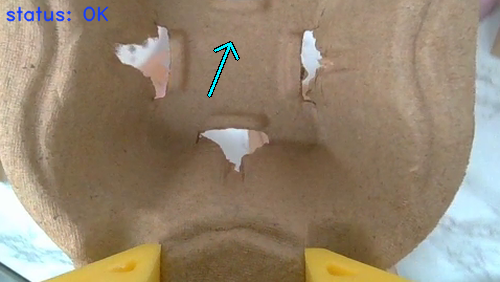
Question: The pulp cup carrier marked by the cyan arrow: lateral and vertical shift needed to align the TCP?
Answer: left by 0.1 centimeters and up by 3.5 centimeters

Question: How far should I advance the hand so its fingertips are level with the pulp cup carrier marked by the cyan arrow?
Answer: around 5.5 centimeters

